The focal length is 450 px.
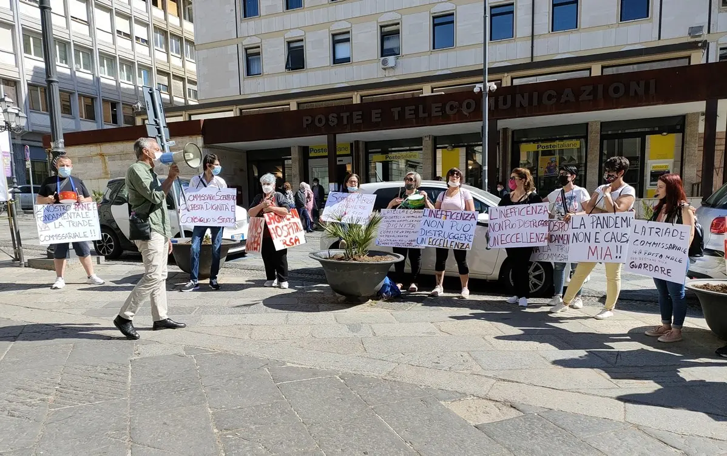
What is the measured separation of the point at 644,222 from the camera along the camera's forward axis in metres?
4.46

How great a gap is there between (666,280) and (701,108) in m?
14.4

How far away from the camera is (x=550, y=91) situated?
14.8 meters

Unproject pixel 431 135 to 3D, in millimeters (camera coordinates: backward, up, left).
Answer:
(-19516, 4003, -2943)

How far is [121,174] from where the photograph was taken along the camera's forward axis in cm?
2048

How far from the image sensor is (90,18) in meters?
37.0

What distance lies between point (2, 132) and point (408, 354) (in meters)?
8.83

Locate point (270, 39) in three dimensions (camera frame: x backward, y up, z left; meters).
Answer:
(-25.66, 10.70, 5.28)

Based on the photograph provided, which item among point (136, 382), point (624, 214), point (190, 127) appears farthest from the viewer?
point (190, 127)

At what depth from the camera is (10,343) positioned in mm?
4219

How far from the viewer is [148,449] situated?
253 centimetres

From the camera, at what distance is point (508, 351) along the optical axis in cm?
411

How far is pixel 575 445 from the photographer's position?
2.60 metres

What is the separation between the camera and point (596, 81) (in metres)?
14.1

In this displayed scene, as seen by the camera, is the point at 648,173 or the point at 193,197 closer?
the point at 193,197

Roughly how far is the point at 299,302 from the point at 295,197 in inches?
365

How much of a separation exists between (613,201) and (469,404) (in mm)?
3197

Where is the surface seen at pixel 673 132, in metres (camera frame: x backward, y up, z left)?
(-16.36, 3.47, -11.22)

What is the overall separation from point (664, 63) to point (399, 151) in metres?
11.0

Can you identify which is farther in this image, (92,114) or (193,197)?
(92,114)

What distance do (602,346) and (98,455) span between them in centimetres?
410

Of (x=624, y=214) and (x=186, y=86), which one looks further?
(x=186, y=86)

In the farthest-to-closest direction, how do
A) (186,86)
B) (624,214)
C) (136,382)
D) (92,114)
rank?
(186,86), (92,114), (624,214), (136,382)
